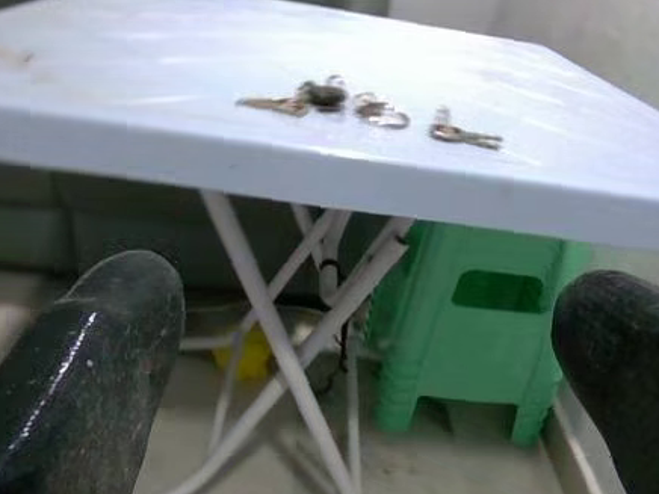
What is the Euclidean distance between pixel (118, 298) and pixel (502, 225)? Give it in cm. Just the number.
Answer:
39.3
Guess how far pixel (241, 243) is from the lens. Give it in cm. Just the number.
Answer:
67.7
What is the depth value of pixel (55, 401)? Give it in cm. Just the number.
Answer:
6.3
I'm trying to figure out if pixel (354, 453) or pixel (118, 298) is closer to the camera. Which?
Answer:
pixel (118, 298)
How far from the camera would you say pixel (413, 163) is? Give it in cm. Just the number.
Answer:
42.9
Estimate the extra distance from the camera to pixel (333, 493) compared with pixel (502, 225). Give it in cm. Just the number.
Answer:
58.3
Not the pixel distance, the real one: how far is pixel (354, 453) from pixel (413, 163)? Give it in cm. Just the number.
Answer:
63.2
